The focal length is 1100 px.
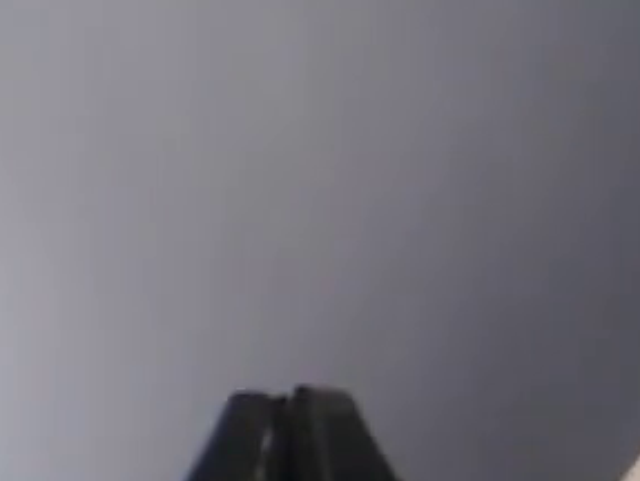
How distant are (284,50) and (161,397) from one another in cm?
33.9

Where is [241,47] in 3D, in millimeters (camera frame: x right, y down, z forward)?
(-67, -164, 926)

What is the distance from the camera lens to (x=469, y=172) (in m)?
0.932

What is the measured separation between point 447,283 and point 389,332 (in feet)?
0.222

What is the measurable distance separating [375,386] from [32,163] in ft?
1.191

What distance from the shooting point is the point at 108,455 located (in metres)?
1.032

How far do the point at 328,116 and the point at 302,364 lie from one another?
224 millimetres

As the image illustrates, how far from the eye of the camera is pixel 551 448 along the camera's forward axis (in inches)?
38.75

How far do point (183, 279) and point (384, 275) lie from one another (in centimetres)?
18.0

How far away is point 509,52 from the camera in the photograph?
909mm

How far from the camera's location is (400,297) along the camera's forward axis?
0.962 metres

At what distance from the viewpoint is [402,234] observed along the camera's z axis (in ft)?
3.111

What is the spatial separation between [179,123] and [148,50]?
0.225 feet

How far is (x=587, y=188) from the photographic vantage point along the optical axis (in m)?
0.925

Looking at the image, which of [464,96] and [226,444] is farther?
[464,96]

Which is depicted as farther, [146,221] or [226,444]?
[146,221]

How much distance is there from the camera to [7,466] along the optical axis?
104.3cm

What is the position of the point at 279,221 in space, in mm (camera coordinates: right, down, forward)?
(-35, -17, 959)

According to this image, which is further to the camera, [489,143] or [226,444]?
[489,143]

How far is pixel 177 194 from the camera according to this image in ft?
3.159

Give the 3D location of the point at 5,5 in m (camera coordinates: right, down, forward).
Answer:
(-0.272, -0.203, 0.936)
